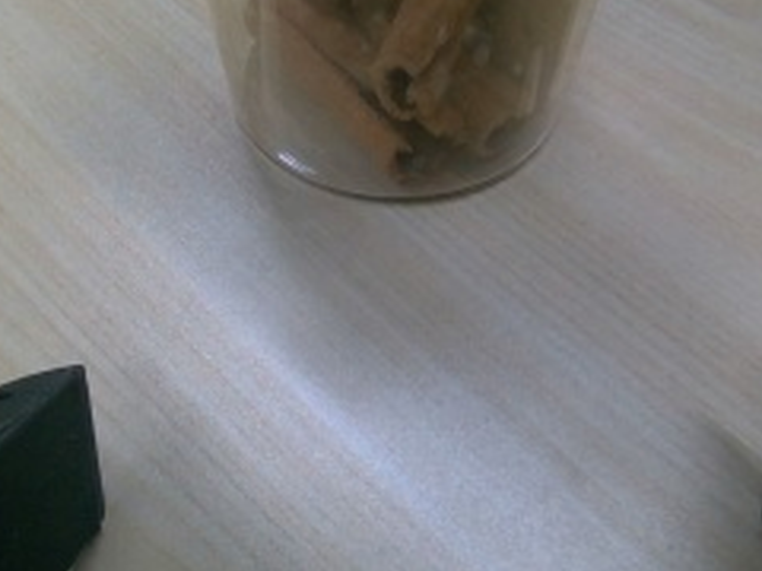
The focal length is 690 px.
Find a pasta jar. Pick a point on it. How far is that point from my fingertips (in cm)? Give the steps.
Where the fingertips would meet: at (425, 388), depth ≈ 11.2 cm
Pasta jar: at (398, 68), depth ≈ 9.9 cm
Ahead = object depth − fingertip depth = 9.9 − 11.2 = -1.3 cm
Right of the fingertips ≈ -0.5 cm
Down from the fingertips ≈ -4.7 cm
Total distance = √(ahead² + right² + down²) = √((-1.3)² + (-0.5)² + (-4.7)²) = 4.9 cm
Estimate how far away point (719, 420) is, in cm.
10.3
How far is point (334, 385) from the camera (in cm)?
10.5
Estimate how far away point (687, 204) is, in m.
0.121
